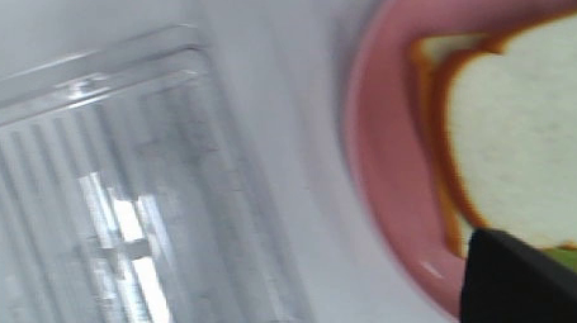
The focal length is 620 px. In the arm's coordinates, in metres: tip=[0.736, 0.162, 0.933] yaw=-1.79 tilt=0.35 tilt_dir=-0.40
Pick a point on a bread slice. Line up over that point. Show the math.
Bread slice: at (528, 118)
Where the gripper would land: (193, 166)
Error right in the image ≈ 0.161 m
Error up in the image ≈ 0.028 m
Image right, in the arm's axes = (cos(yaw), sin(yaw)) = (cos(-1.79), sin(-1.79)) = (-0.217, -0.976)
Image up, in the arm's axes = (-sin(yaw), cos(yaw)) = (0.976, -0.217)
Move = error right × image right + error up × image up = 0.161 × (-0.217, -0.976) + 0.028 × (0.976, -0.217) = (-0.008, -0.163) m
Target = tip + move = (0.736, 0.162) + (-0.008, -0.163) = (0.728, -0.001) m
Distance to move = √((-0.008)² + (-0.163)²) = 0.163 m
Lined up before moving (within 0.02 m)? 0.163 ≥ 0.02, so no
